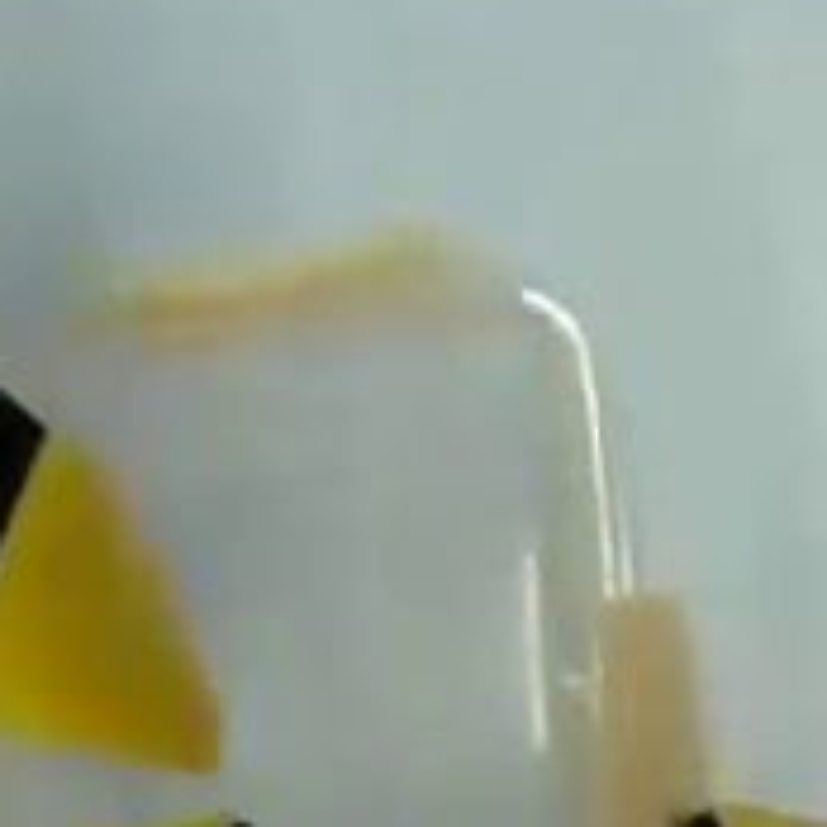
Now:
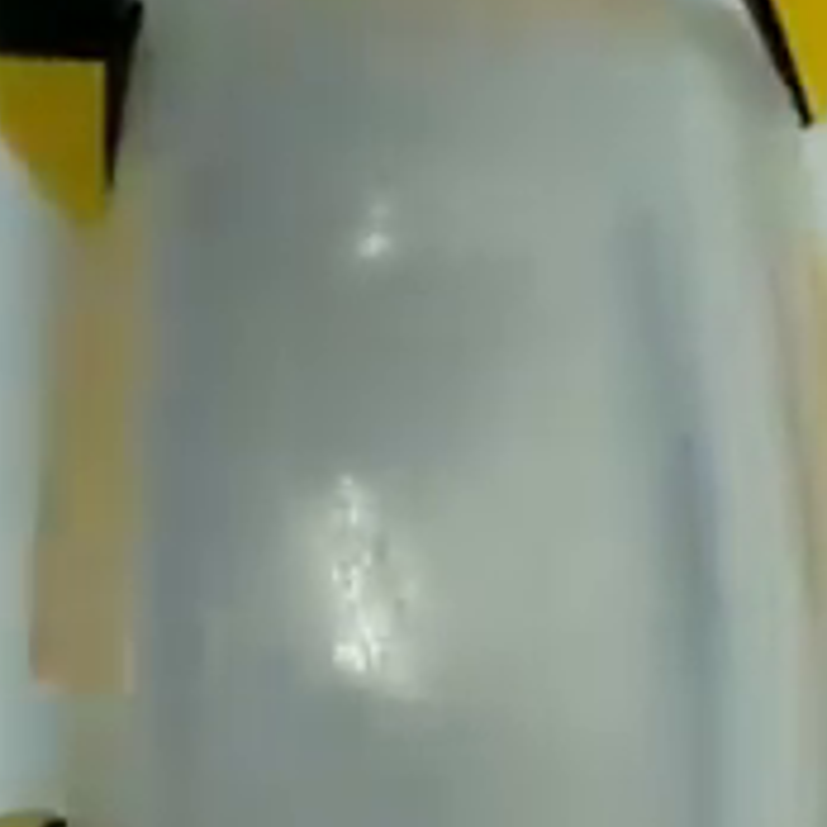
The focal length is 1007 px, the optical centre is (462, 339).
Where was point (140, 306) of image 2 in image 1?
hidden
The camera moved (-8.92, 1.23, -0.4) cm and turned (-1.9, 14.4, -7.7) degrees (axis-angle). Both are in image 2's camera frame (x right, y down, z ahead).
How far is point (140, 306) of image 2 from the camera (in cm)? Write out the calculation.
Match in image 1: hidden, so can't triangulate
Depth by eye: about 17.7 cm
